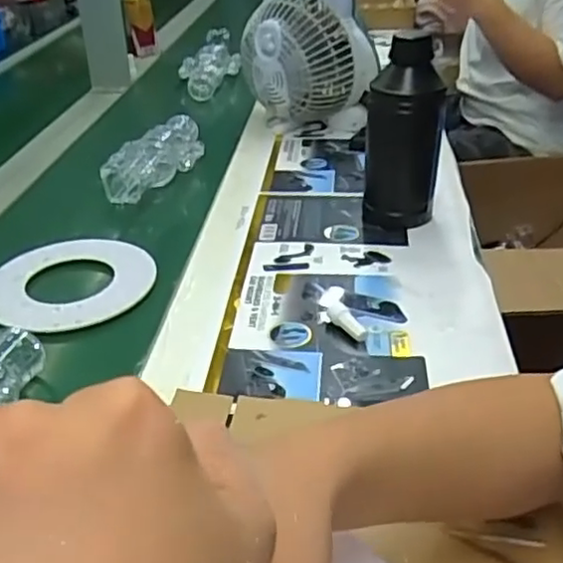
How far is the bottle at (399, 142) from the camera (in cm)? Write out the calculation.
Edges: (411, 33), (395, 230)
Physical span ~ 23.7 cm
Apparent span = sqrt((411 - 395)**2 + (230 - 33)**2) = 198 px
Focal length ~ 660 px
Depth = focal length * physical span / apparent span = 660 * 23.7 / 198 = 79.0 cm
